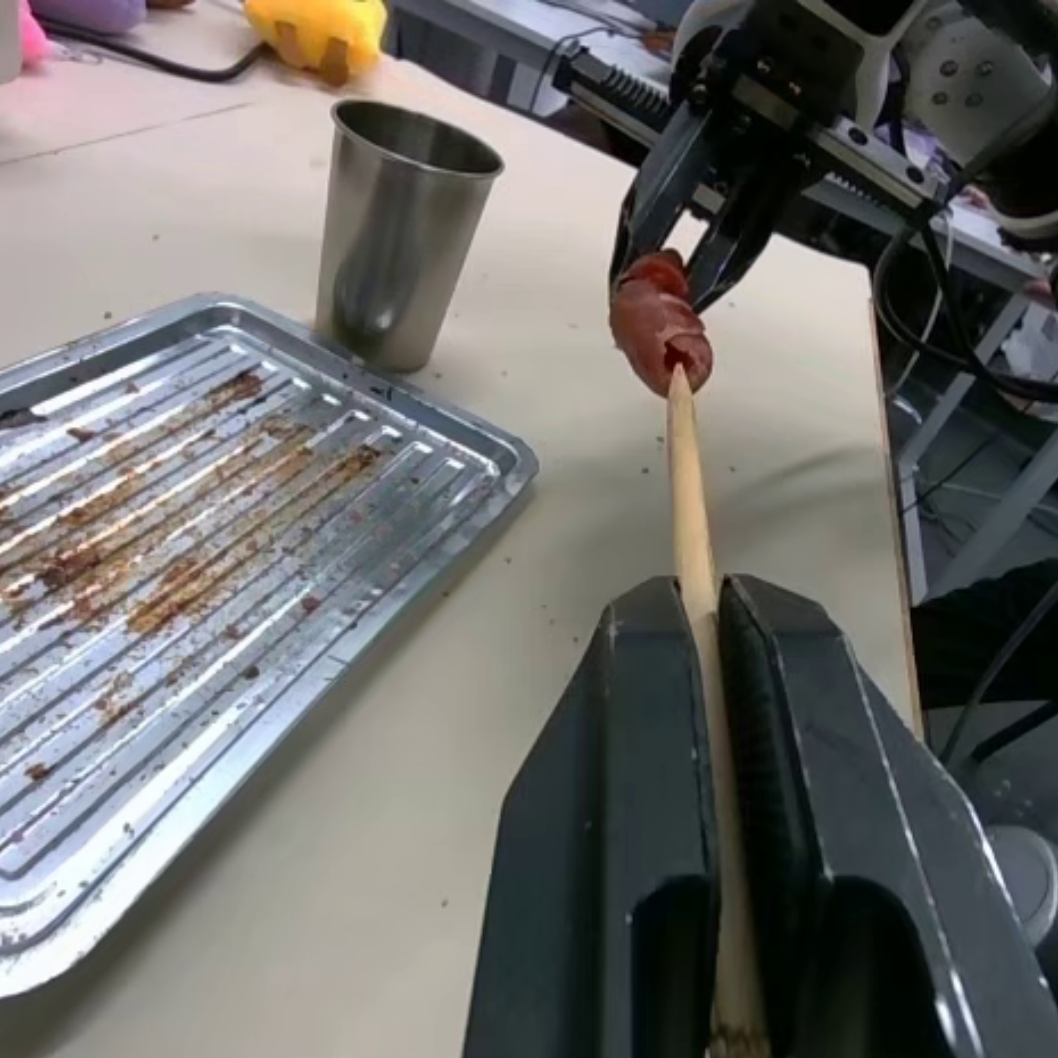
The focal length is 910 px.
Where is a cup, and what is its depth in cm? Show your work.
Location: (399, 230)
Edges: (326, 213), (462, 265)
Size in the image = sqrt((462 - 326)^2 + (265 - 213)^2) = 146 px
Physical size ≈ 5.1 cm
Depth = focal length * physical size / size in the image = 910 * 5.1 / 146 = 31.8 cm
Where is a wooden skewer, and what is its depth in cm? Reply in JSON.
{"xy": [688, 515], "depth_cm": 12.6}
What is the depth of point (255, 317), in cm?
33.5
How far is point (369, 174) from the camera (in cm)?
30.8
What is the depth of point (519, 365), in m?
0.402
